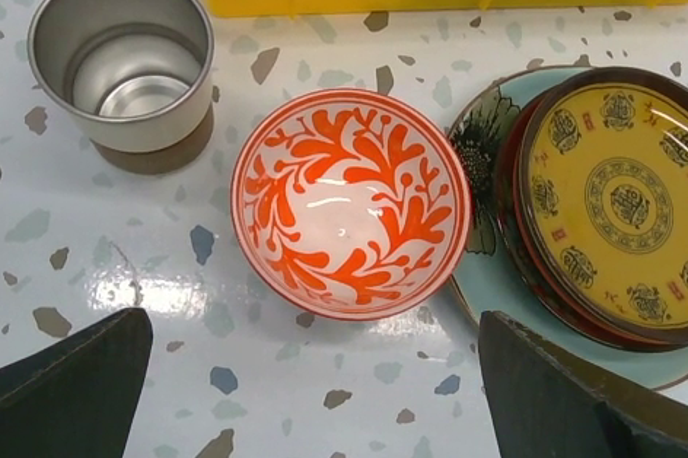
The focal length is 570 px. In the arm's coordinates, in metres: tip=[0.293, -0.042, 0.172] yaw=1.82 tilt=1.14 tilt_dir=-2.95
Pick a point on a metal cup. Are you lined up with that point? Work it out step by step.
Metal cup: at (120, 38)
Where the gripper would land if lowered vertically: (287, 364)
Offset right in the picture ≈ -0.094 m
Offset up in the picture ≈ 0.161 m
Picture right, in the arm's axes = (cos(yaw), sin(yaw)) = (cos(1.82), sin(1.82)) = (-0.247, 0.969)
Picture up, in the arm's axes = (-sin(yaw), cos(yaw)) = (-0.969, -0.247)
Move = offset right × picture right + offset up × picture up = -0.094 × (-0.247, 0.969) + 0.161 × (-0.969, -0.247) = (-0.133, -0.131) m
Target = tip + move = (0.293, -0.042) + (-0.133, -0.131) = (0.160, -0.173) m
Length of the move = √((-0.133)² + (-0.131)²) = 0.187 m
Lined up (within 0.02 m)? 0.187 ≥ 0.02, so no
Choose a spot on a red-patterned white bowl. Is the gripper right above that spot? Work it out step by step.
Red-patterned white bowl: at (353, 199)
Where the gripper would land if lowered vertically: (287, 364)
Offset right in the picture ≈ 0.033 m
Offset up in the picture ≈ 0.088 m
Picture right, in the arm's axes = (cos(yaw), sin(yaw)) = (cos(1.82), sin(1.82)) = (-0.247, 0.969)
Picture up, in the arm's axes = (-sin(yaw), cos(yaw)) = (-0.969, -0.247)
Move = offset right × picture right + offset up × picture up = 0.033 × (-0.247, 0.969) + 0.088 × (-0.969, -0.247) = (-0.093, 0.010) m
Target = tip + move = (0.293, -0.042) + (-0.093, 0.010) = (0.200, -0.032) m
Length of the move = √((-0.093)² + 0.010²) = 0.094 m
Lined up (within 0.02 m)? 0.094 ≥ 0.02, so no
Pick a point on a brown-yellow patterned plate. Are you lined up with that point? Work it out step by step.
Brown-yellow patterned plate: at (645, 203)
Where the gripper would land if lowered vertically: (287, 364)
Offset right in the picture ≈ 0.190 m
Offset up in the picture ≈ 0.086 m
Picture right, in the arm's axes = (cos(yaw), sin(yaw)) = (cos(1.82), sin(1.82)) = (-0.247, 0.969)
Picture up, in the arm's axes = (-sin(yaw), cos(yaw)) = (-0.969, -0.247)
Move = offset right × picture right + offset up × picture up = 0.190 × (-0.247, 0.969) + 0.086 × (-0.969, -0.247) = (-0.130, 0.163) m
Target = tip + move = (0.293, -0.042) + (-0.130, 0.163) = (0.163, 0.121) m
Length of the move = √((-0.130)² + 0.163²) = 0.208 m
Lined up (within 0.02 m)? 0.208 ≥ 0.02, so no
